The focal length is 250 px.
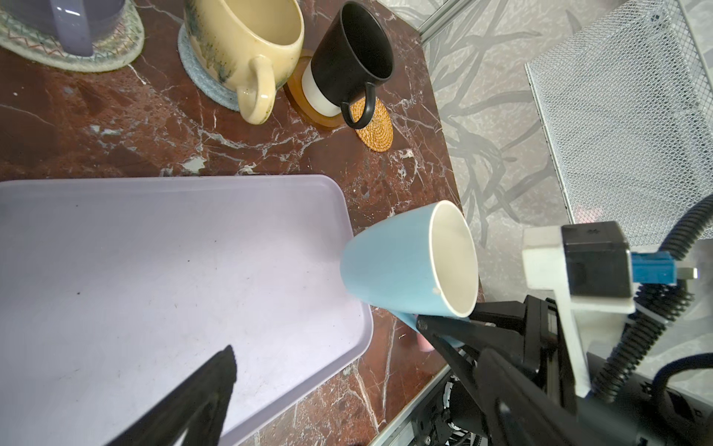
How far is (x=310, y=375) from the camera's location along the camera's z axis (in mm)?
276

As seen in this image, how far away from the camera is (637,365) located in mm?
134

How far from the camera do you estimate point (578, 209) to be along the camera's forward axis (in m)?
0.44

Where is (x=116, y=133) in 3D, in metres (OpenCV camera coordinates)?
(-0.202, -0.070, 0.211)

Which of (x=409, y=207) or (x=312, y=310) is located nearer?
(x=312, y=310)

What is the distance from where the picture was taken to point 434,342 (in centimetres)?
21.7

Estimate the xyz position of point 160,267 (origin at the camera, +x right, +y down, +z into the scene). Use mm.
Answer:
(-164, 36, 210)

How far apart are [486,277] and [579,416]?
55.9 cm

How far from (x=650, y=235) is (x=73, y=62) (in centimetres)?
78.3

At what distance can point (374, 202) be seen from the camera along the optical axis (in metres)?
0.41

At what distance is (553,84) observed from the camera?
49.8 centimetres

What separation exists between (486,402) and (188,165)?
0.28 meters

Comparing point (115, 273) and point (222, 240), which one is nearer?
point (115, 273)

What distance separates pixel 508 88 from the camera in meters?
0.59

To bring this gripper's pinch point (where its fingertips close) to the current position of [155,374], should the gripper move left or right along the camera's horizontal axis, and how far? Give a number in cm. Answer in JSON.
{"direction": "left", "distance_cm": 15.5}

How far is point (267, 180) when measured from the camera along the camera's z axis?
28.2cm

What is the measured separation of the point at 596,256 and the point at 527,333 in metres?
0.07

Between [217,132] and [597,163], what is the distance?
649mm

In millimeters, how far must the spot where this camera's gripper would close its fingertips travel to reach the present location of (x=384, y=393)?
303

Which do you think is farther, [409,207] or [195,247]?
[409,207]

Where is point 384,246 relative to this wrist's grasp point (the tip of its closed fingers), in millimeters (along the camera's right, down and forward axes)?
(24, -32, 107)

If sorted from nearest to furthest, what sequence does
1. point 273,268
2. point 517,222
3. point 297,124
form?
point 273,268 < point 297,124 < point 517,222

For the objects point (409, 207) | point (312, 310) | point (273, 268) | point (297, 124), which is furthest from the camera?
point (409, 207)

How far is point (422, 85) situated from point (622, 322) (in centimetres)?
59.4

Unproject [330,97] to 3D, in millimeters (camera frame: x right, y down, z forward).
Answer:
(-33, -150, 325)

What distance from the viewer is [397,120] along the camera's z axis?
505 millimetres

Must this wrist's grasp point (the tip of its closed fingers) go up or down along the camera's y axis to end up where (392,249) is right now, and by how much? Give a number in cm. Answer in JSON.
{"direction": "up", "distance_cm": 3.1}
